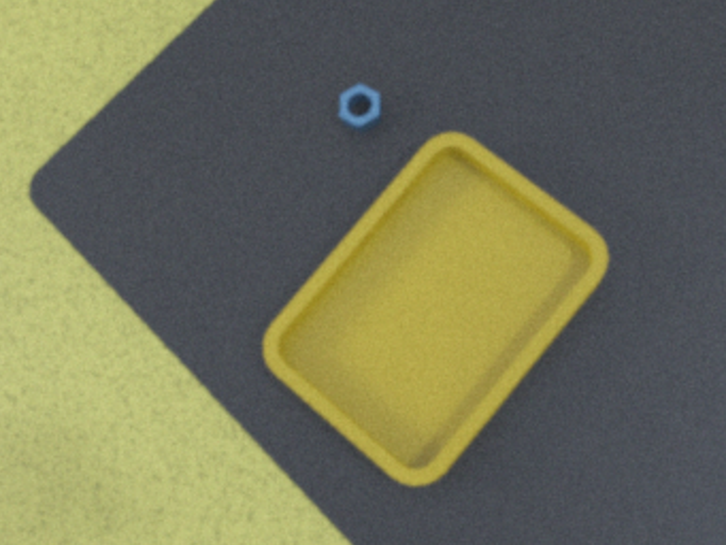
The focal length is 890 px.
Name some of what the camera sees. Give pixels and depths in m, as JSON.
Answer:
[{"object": "tray", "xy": [435, 307], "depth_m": 0.278}, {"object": "nut", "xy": [352, 101], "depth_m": 0.297}]

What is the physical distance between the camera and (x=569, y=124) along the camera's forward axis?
0.29 m

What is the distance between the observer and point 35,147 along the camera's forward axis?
1.042ft

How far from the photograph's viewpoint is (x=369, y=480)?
0.897 feet

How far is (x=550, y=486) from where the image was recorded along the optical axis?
0.27 m

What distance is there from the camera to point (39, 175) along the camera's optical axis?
31.3 centimetres

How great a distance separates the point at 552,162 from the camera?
0.936ft

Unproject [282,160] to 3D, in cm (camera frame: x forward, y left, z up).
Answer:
(30.0, 2.7, 3.8)

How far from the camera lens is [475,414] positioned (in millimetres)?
261

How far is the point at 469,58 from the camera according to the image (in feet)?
0.97

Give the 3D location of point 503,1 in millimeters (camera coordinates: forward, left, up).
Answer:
(299, -48, 92)
